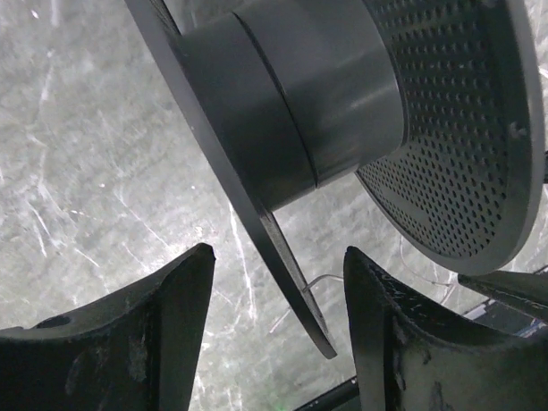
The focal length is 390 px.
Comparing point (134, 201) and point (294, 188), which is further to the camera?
point (134, 201)

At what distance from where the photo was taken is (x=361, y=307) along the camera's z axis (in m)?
0.11

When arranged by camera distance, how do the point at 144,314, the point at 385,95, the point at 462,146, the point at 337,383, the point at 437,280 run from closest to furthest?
the point at 144,314 → the point at 462,146 → the point at 385,95 → the point at 437,280 → the point at 337,383

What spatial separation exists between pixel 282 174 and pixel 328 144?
20mm

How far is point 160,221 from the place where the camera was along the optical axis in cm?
28.0

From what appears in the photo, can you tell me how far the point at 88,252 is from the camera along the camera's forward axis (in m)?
0.28

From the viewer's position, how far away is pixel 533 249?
355 mm

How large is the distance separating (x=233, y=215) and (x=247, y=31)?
0.578 feet

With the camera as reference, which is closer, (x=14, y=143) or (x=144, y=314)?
(x=144, y=314)

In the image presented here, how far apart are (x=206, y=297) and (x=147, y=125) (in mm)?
154

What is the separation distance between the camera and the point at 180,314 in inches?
4.22

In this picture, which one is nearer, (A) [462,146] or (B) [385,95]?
(A) [462,146]

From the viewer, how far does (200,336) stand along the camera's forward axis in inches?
5.21

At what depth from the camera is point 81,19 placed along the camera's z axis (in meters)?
0.23

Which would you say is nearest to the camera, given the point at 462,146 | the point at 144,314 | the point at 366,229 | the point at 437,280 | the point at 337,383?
the point at 144,314

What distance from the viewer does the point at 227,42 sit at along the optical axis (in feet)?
0.41

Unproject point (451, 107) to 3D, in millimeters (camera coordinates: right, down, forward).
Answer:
(50, -27, 106)

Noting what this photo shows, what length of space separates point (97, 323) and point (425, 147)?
0.11 m

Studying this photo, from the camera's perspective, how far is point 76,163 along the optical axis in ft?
0.84

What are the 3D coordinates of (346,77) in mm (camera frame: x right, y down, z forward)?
(24, -43, 127)

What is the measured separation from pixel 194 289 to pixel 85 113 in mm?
177

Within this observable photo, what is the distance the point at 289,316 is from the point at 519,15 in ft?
0.96

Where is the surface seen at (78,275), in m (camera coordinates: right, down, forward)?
(-0.141, 0.051, 0.284)
